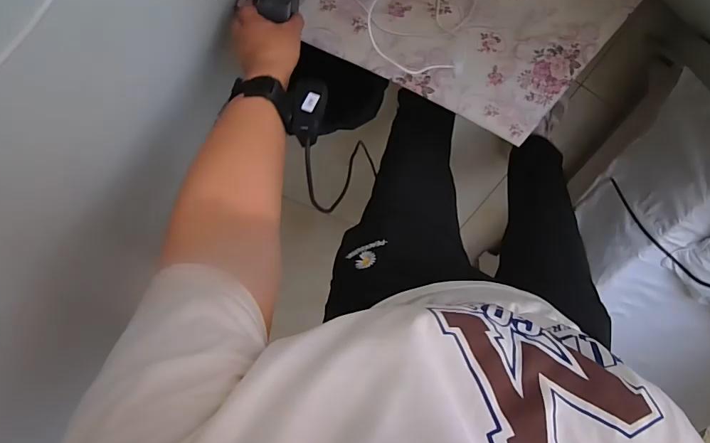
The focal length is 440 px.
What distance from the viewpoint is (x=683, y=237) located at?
0.692 meters

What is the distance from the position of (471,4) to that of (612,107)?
668mm

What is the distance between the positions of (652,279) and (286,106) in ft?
2.726

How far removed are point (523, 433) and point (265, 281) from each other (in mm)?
201

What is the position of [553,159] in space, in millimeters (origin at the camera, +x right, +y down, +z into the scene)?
(436, -139, 889)

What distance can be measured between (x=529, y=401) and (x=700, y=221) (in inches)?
28.77

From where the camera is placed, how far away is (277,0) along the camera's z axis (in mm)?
489

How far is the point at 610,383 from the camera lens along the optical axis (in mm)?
219

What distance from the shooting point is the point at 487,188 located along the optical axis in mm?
1241

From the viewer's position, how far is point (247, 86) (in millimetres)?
414

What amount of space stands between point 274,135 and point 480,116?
14.24 inches

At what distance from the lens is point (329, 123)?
0.887 m

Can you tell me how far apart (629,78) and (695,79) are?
247mm

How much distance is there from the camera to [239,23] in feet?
1.612

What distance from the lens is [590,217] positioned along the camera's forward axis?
90.9 cm

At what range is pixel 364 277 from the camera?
53.6 cm

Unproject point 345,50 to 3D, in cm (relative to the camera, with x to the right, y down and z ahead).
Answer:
(-1.7, -24.2, 58.7)

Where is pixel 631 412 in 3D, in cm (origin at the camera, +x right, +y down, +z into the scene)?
(15.5, 11.2, 19.7)
